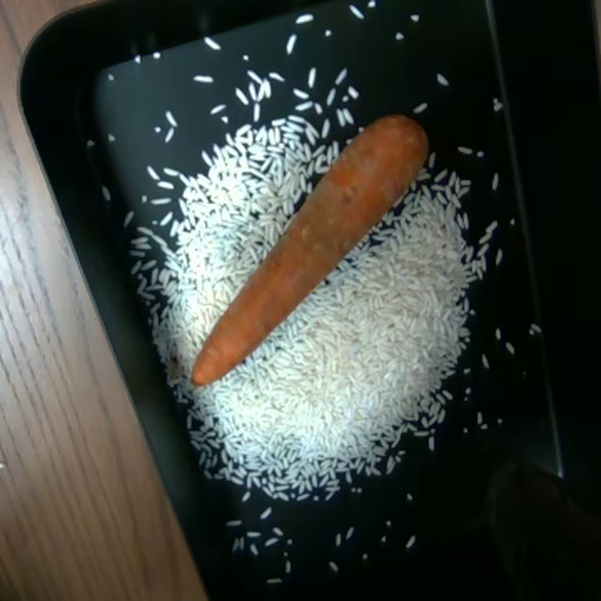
<question>Give the end-effector-frame move to the black tray near [508, 47], all three parts. In cm, please. No need to be exact.</question>
<answer>11 to the right / 7 up / 16 forward</answer>
<question>how much sideways and how much vertical for the gripper to target the carrot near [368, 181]
In cm, please. No need to be exact.</question>
<answer>5 to the right / 3 up</answer>
<question>Advance the TCP 29 centimeters along its approach direction: would it remain short of the carrot?</question>
<answer>no</answer>
